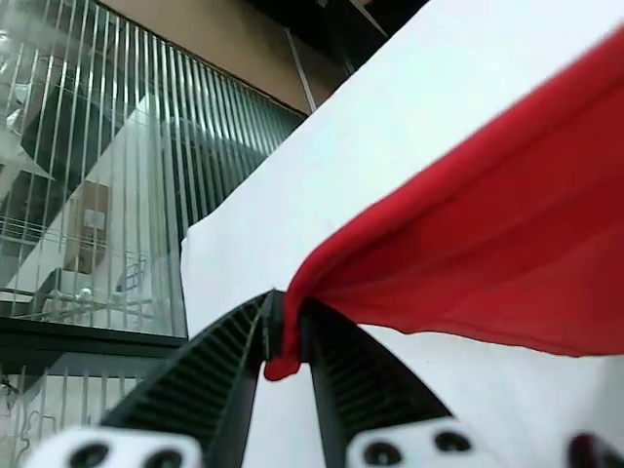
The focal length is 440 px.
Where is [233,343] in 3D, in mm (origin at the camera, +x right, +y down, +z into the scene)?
(-19, 26, 107)

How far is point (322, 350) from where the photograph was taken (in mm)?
105

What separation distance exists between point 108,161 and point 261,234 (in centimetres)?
57.0

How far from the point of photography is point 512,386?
0.333 meters

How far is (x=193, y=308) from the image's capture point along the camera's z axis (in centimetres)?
66.1

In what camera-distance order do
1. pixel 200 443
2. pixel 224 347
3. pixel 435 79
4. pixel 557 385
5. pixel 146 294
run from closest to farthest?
pixel 200 443, pixel 224 347, pixel 557 385, pixel 435 79, pixel 146 294

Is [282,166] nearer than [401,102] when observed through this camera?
No

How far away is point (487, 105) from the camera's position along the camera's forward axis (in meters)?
0.402

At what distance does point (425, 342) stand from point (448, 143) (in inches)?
7.37

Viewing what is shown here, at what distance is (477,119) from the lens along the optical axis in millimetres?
406

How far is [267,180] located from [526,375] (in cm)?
40.0

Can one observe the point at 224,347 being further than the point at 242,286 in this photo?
No

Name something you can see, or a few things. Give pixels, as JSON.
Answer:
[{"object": "red shirt", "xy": [487, 253]}]

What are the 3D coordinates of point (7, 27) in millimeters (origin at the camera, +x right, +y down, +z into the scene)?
(-679, -463, 973)

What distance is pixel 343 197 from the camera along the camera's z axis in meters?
0.500

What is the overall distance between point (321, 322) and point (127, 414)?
5.3cm

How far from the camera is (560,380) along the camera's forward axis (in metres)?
0.312

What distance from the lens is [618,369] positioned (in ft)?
0.951
